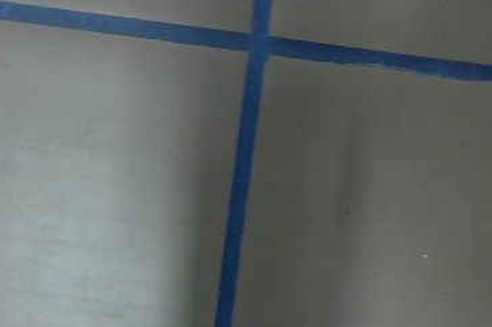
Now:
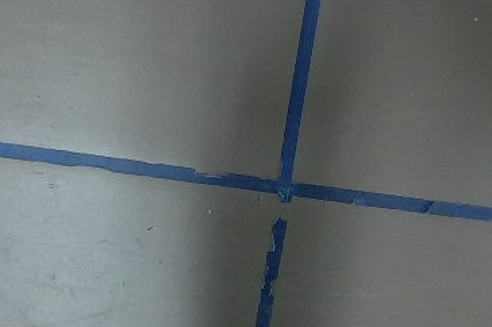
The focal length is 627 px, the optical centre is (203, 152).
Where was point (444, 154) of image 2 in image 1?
out of view
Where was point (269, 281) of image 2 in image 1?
out of view
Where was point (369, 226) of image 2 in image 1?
out of view
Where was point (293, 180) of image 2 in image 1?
out of view
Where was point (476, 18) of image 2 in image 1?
[425, 252]
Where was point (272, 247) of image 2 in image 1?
out of view
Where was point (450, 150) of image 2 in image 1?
out of view
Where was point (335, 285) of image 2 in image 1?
out of view
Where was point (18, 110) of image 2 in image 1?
out of view
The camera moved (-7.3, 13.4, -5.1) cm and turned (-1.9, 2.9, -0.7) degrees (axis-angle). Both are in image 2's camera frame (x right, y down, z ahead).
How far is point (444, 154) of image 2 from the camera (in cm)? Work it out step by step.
Match in image 1: out of view, so can't triangulate
Depth by eye ≈ 42.6 cm
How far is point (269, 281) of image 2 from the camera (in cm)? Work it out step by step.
Match in image 1: out of view, so can't triangulate
Depth by eye ≈ 43.7 cm
